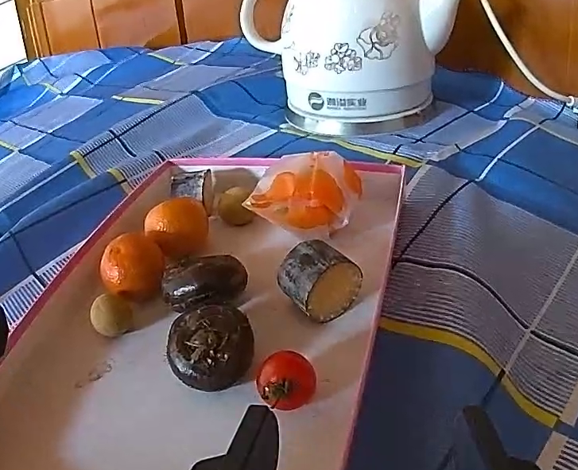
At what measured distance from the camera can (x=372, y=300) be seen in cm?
26.2

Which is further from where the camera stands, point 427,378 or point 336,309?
point 336,309

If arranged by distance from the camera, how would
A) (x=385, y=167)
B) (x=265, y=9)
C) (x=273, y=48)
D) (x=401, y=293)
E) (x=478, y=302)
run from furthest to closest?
(x=265, y=9)
(x=273, y=48)
(x=385, y=167)
(x=401, y=293)
(x=478, y=302)

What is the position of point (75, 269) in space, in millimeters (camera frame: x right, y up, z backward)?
(-134, -18, -286)

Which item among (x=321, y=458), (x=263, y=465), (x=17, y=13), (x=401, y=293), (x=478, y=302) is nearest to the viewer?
(x=263, y=465)

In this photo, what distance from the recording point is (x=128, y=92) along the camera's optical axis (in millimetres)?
669

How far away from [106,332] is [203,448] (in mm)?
94

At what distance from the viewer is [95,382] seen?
237 mm

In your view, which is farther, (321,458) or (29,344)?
(29,344)

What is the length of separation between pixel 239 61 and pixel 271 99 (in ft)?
0.681

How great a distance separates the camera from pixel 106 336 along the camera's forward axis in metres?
0.264

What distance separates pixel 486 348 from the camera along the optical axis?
0.212 m

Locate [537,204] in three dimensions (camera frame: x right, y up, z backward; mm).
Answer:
(180, 25, -326)

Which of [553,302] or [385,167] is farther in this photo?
[385,167]

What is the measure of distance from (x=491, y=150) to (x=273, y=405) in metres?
0.297

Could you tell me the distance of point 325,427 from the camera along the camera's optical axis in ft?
0.660

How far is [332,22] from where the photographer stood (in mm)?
401

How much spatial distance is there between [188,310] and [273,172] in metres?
0.110

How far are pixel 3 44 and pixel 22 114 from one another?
12.719ft

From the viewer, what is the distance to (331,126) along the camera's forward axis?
1.497ft

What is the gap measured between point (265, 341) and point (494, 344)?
0.379 feet

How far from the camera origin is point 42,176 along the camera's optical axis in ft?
1.422

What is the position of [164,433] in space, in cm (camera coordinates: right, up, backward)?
(-6.0, -8.9, -20.8)
